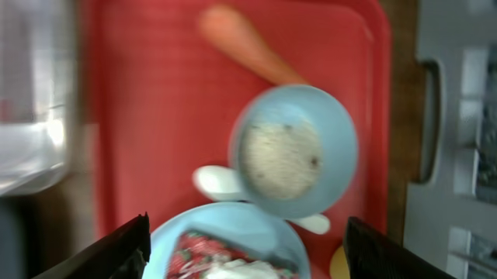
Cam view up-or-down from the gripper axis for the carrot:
up
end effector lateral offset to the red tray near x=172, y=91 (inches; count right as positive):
-2.8
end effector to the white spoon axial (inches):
5.2
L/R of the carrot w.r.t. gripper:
left
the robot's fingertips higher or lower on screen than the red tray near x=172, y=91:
lower
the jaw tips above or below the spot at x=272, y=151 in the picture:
below
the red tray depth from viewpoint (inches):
9.3
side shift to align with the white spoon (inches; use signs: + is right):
-1.3
